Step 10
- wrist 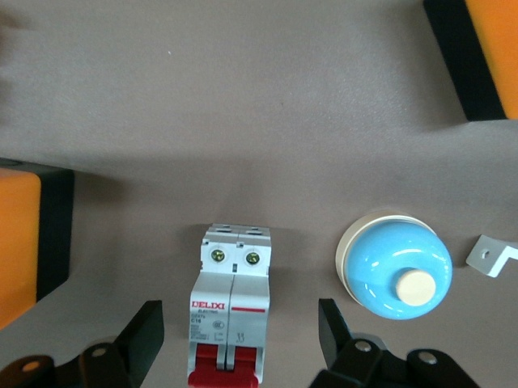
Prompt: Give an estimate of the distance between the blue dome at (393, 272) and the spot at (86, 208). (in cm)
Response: 18.2

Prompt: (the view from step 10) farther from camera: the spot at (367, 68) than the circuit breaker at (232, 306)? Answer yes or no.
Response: yes

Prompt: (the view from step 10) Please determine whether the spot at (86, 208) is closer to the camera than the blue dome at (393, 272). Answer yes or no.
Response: no

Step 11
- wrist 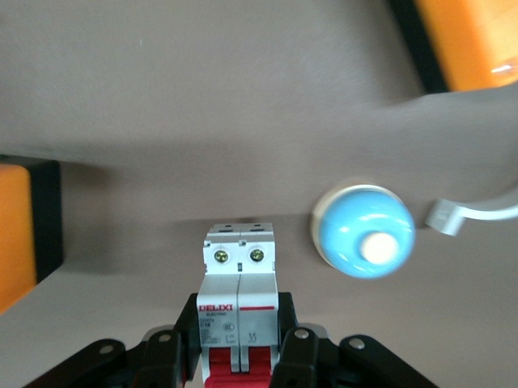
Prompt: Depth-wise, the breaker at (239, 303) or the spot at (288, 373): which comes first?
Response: spot at (288, 373)

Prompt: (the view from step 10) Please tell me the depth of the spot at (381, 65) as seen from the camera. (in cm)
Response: 17.6

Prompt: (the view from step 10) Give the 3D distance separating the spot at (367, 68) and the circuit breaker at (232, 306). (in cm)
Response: 14.7

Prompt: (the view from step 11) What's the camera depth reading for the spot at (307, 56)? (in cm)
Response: 19.0

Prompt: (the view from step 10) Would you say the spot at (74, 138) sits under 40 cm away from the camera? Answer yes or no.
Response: yes

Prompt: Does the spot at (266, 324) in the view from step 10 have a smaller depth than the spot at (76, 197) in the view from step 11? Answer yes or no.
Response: yes

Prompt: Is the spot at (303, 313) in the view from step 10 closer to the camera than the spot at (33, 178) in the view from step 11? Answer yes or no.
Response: no

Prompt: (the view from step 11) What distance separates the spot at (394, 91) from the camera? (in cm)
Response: 19.6

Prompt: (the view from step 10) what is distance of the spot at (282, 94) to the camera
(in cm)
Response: 18.0

